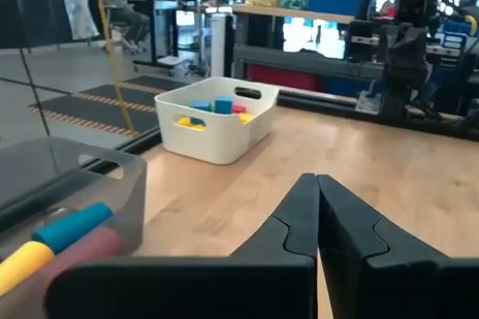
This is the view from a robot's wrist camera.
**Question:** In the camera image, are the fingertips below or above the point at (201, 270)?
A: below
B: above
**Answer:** B

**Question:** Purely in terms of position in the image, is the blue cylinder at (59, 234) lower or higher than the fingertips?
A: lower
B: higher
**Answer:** A

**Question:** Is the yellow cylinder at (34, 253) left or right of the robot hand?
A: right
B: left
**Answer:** B

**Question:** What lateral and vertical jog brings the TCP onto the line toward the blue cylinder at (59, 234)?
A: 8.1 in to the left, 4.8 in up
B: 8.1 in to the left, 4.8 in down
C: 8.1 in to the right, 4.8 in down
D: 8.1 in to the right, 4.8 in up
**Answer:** B

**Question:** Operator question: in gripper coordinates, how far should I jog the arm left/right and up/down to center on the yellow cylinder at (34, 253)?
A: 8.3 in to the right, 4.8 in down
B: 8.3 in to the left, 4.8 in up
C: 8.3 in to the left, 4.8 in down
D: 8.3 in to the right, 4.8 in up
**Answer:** C

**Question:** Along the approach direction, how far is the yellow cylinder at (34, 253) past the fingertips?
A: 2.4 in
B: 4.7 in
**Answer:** B

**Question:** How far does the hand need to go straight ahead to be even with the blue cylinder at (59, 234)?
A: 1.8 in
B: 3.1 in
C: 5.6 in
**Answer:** C

